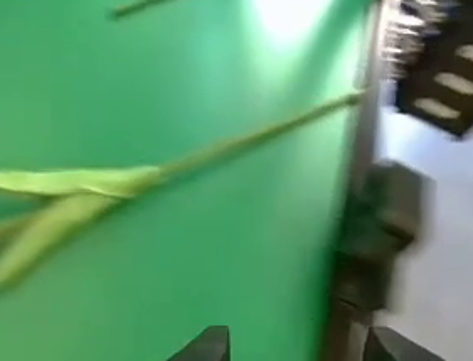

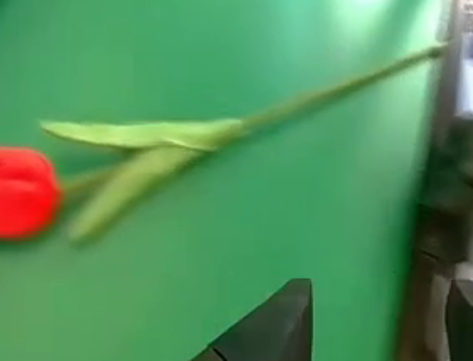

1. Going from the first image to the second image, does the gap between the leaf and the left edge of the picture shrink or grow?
grow
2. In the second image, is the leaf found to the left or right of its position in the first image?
right
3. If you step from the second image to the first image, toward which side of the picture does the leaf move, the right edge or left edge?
left edge
